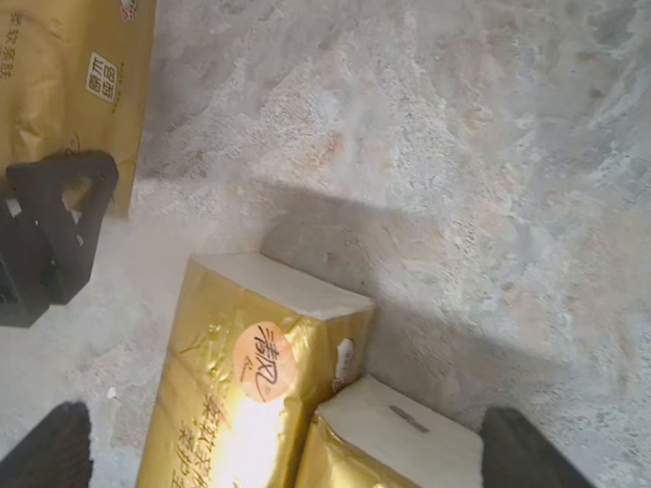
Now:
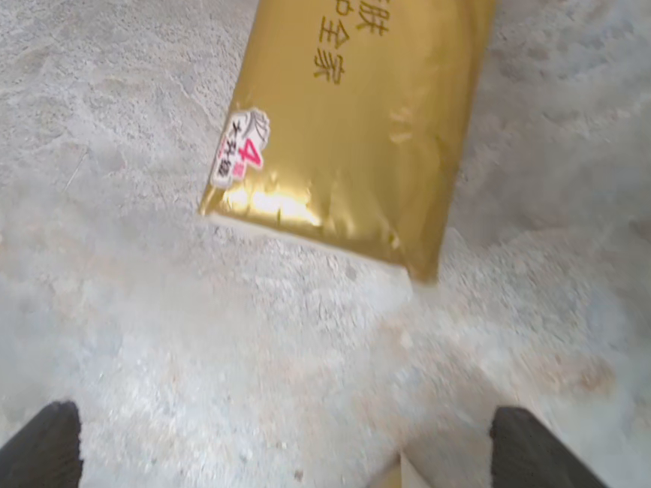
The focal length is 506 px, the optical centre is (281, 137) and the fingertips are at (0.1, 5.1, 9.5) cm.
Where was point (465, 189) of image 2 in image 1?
[238, 89]
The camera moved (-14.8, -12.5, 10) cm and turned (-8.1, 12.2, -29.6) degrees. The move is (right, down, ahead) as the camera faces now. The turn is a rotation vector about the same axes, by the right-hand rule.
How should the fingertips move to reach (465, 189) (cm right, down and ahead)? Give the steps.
Same point in image 1: (238, 89)
Lens distortion: small
Corrected for the turn = (238, 89) rotated by (8.1, -12.2, 29.6) degrees = (179, -29)
Disparity in x = 179 − 465 = -286 px
Pixels from centre = 179 − 281 = -102 px
Depth = (focal length × move right − pixels from centre × move ahead) ÷ disparity = (506 × (-14.8) − (-102) × 10) ÷ (-286) = (-7488.8 − (-1020)) ÷ (-286) = -6468.8 ÷ (-286) = 22.6 cm
Right of the camera = (x − centre x) × depth ÷ focal length = (465 − 281) × 22.6 ÷ 506 = 8.2 cm
Down from the camera = (y − centre y) × depth ÷ focal length = (189 − 137) × 22.6 ÷ 506 = 2.3 cm
Offset = (right, down, depth) − fingertips = (8.2, 2.3, 22.6) − (0.1, 5.1, 9.5) = (8.1, -2.8, 13.1) cm
Between the fingers? no
